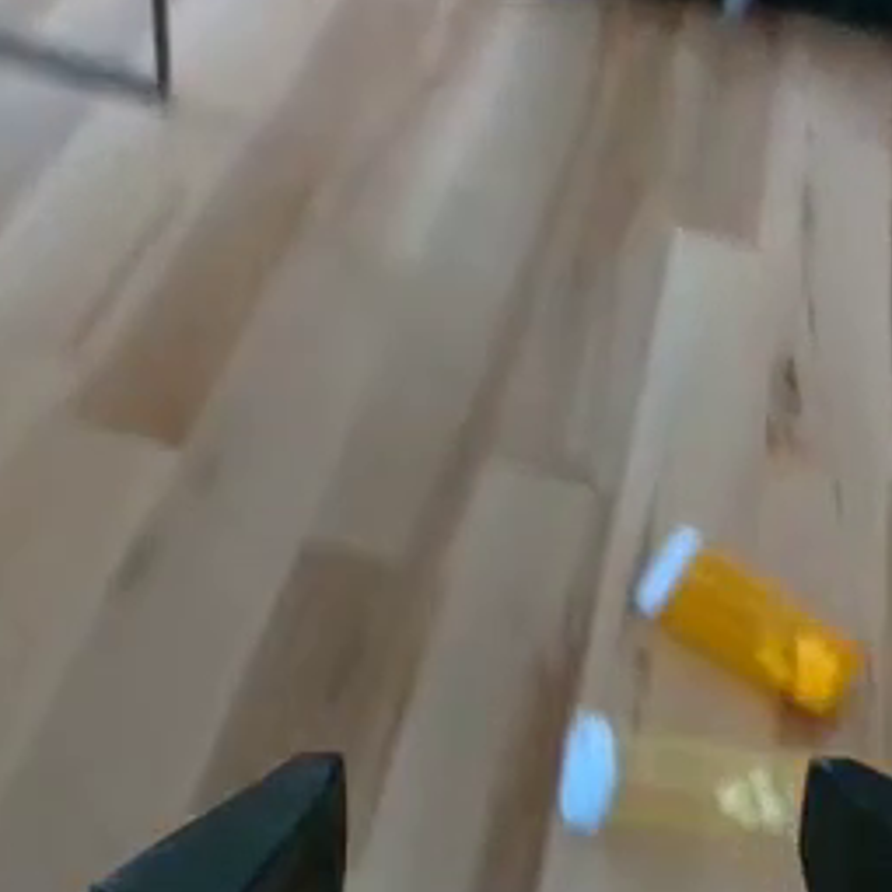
In a right-to-left scan of the image, is the small bottle at (x=732, y=617) met before or after the midpoint? before
Which side border of the image, left or right, has less space between it and the small bottle at (x=732, y=617)? right
